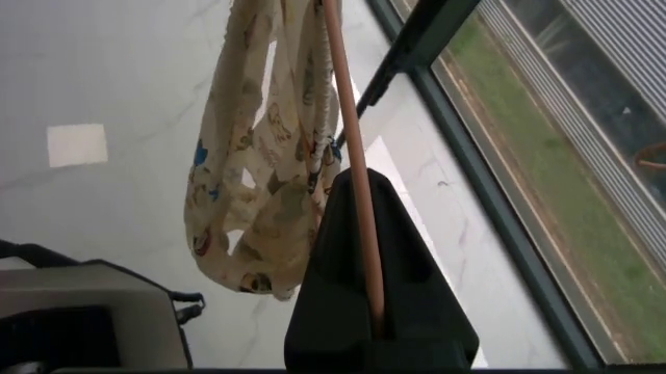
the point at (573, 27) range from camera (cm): 109.3
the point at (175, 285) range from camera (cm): 91.2
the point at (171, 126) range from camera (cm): 111.9
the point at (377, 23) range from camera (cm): 166.8
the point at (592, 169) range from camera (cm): 111.2
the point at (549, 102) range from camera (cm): 119.4
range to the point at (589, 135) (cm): 110.3
